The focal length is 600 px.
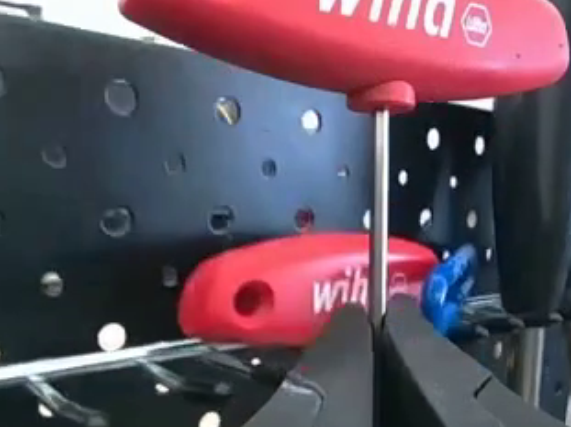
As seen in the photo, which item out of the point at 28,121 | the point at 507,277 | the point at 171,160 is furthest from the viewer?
the point at 507,277

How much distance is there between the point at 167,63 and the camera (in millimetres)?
135

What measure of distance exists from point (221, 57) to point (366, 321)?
0.154 feet

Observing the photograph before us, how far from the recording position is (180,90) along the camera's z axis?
138mm

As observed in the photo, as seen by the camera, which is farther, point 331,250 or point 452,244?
point 452,244

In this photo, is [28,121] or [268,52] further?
[28,121]

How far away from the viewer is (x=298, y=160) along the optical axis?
162 millimetres

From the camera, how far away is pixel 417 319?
0.319 feet

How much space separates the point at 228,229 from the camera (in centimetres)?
15.0

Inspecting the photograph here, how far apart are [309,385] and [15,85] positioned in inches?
3.30

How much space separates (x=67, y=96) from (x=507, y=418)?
4.01 inches

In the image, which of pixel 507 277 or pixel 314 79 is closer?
pixel 314 79

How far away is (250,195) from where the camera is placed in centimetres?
15.4

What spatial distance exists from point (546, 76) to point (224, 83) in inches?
2.90

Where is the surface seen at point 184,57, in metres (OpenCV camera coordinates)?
(-0.023, -0.035, 0.137)

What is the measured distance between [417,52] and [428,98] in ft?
0.035

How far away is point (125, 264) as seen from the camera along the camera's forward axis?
13.4 cm

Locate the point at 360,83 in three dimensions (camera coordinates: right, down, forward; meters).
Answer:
(0.012, -0.020, 0.093)

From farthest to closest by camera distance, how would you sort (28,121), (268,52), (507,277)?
(507,277) > (28,121) > (268,52)

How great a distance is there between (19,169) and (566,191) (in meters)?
0.150

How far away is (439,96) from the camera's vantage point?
0.099m

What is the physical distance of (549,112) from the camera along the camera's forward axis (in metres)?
0.177

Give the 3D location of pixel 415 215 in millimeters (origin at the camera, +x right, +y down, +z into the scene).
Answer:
(43, 1, 196)
